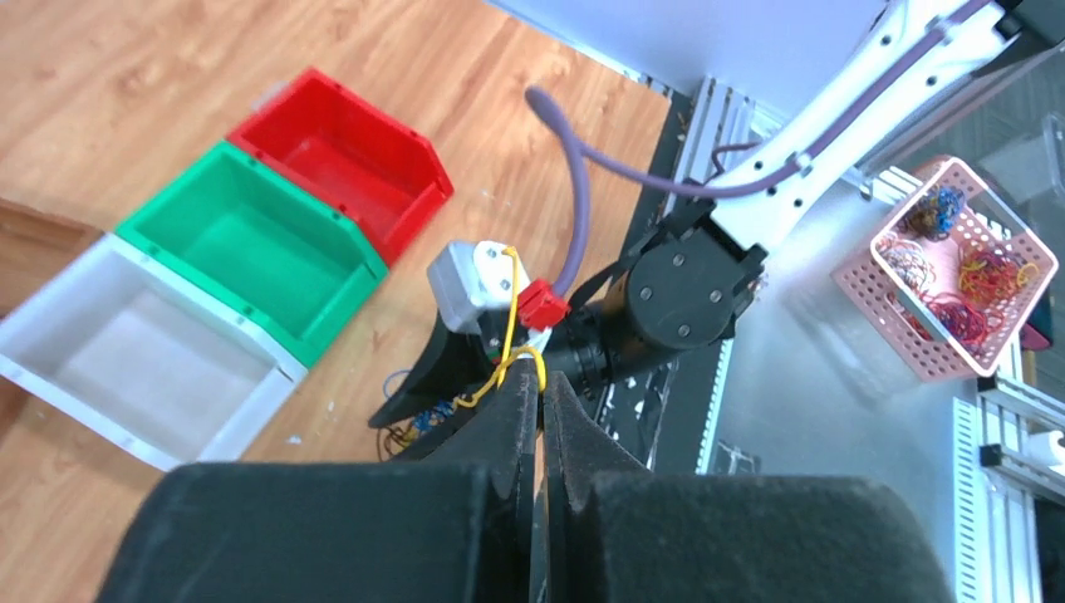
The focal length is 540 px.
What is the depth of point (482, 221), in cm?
62.0
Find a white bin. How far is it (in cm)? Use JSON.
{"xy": [127, 348], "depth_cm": 46.6}
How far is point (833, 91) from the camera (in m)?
0.313
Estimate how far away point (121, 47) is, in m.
0.570
